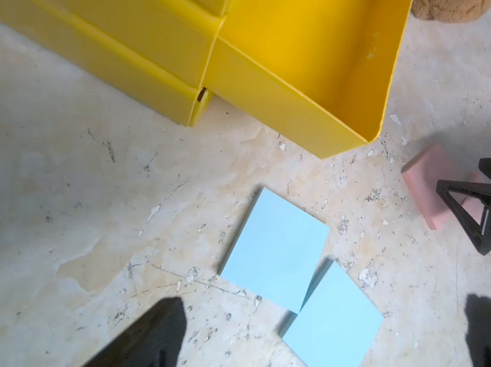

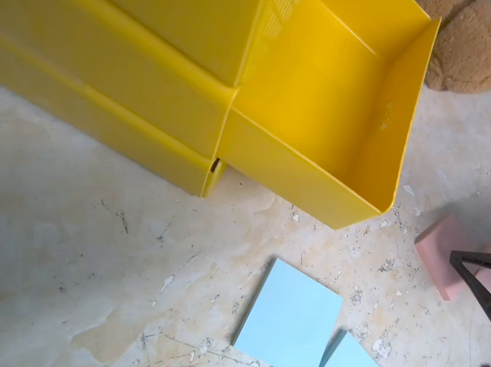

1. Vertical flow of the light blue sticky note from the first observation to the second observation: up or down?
Down
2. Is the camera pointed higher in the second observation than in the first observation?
Yes
